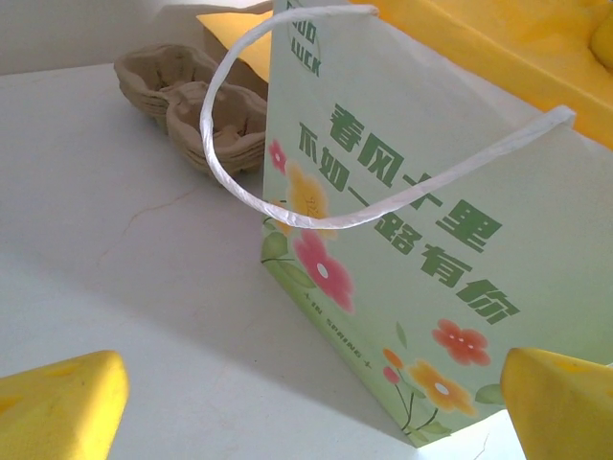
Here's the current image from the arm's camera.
How far is the surface at x=232, y=155 from the surface at x=476, y=50?

Close to 0.278 meters.

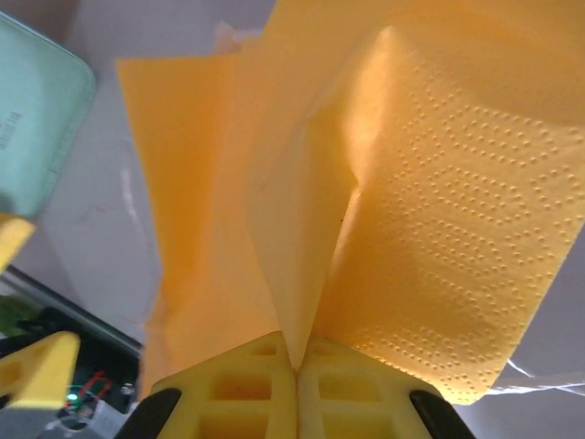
How far is the surface at x=26, y=205 from the surface at x=488, y=93?

Close to 0.620 meters.

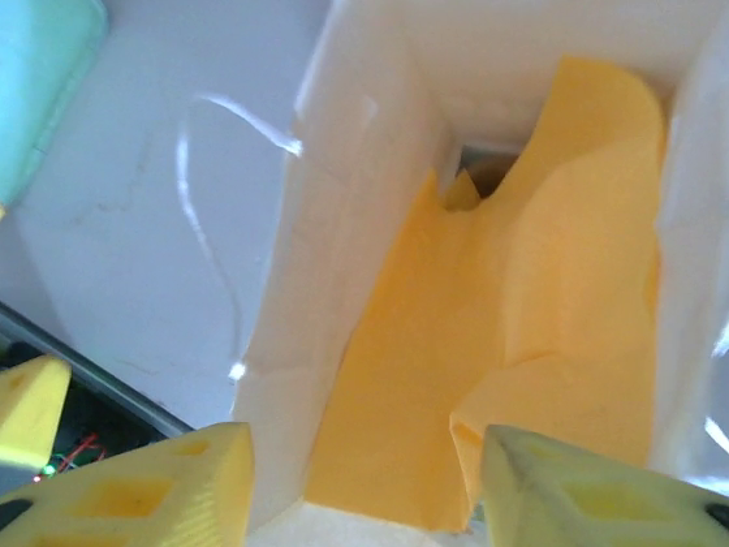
How far is the surface at x=727, y=84 from the surface at x=430, y=305?

Close to 0.161 meters.

